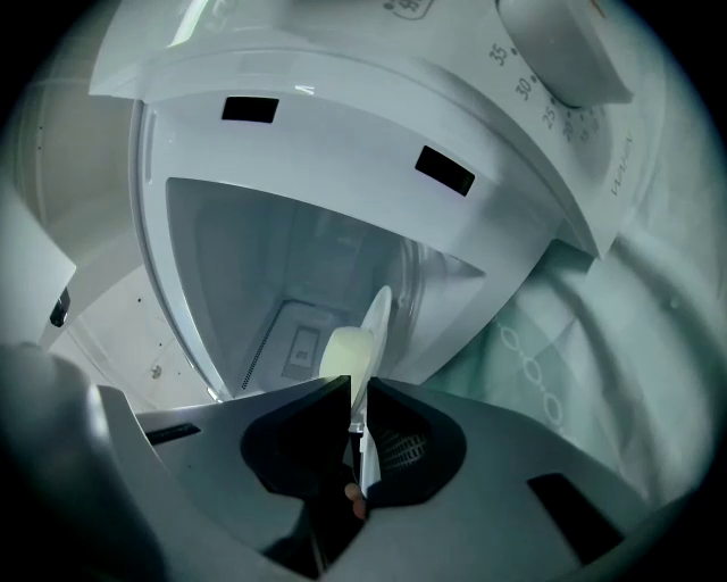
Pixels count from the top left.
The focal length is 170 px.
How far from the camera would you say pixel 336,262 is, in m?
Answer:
0.339 m.
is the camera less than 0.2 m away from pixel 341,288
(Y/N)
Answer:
N.
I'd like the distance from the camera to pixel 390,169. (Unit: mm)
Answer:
66 mm.
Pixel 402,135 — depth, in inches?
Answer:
2.2 in.
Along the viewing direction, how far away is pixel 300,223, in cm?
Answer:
28.6 cm.
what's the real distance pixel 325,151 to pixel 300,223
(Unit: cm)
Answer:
25.1 cm.
